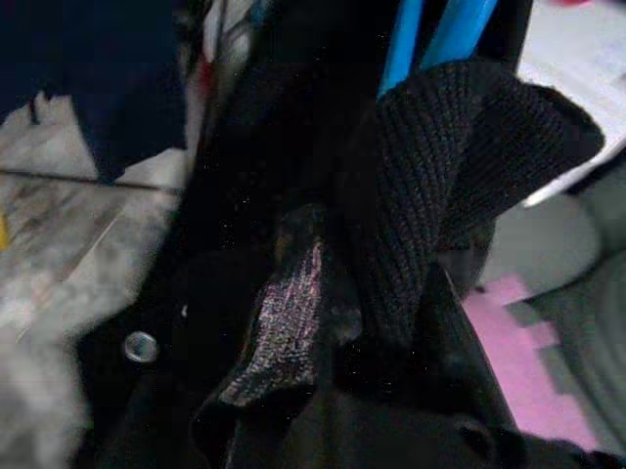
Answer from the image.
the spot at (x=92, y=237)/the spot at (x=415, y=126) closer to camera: The spot at (x=415, y=126).
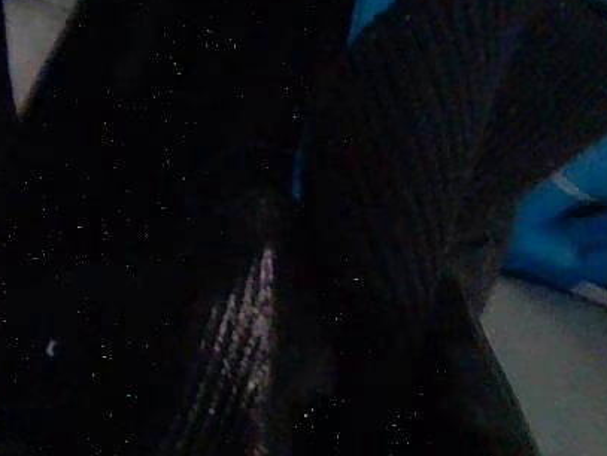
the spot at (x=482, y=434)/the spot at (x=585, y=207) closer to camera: The spot at (x=482, y=434).
